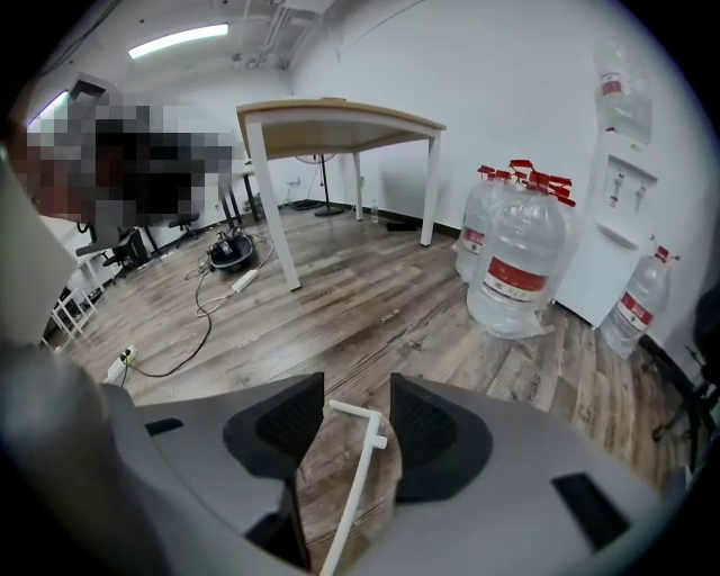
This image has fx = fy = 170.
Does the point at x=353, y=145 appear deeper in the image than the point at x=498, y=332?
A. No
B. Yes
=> B. Yes
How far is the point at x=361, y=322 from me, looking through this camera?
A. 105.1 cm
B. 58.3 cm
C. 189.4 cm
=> B. 58.3 cm
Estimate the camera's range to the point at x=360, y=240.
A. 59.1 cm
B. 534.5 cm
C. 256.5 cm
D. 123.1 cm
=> D. 123.1 cm
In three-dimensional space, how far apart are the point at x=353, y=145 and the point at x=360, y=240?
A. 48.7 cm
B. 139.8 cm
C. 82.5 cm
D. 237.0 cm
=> C. 82.5 cm
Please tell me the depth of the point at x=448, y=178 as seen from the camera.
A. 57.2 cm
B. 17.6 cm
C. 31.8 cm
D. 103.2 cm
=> D. 103.2 cm
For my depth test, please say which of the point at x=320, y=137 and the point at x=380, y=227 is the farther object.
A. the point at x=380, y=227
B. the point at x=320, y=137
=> A. the point at x=380, y=227
